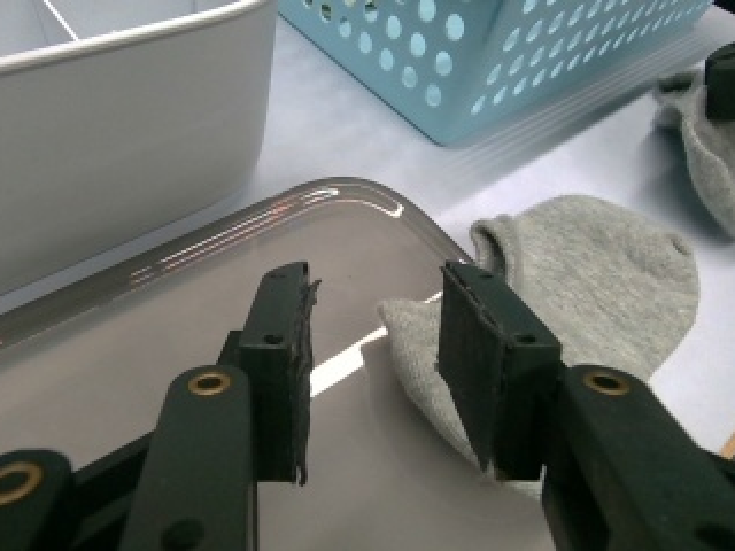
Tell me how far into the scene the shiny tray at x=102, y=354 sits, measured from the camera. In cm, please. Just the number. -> 14.3
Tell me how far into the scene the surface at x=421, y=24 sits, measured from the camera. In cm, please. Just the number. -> 20.4
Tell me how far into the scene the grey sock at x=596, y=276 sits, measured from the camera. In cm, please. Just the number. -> 20.0
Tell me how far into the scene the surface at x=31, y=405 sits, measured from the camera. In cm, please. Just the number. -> 13.0
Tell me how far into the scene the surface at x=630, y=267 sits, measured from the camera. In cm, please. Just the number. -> 20.4
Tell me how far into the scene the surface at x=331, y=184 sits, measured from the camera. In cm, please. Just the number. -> 20.1
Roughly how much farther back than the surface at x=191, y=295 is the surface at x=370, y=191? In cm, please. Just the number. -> 4.3
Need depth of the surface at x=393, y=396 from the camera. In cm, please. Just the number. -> 15.7
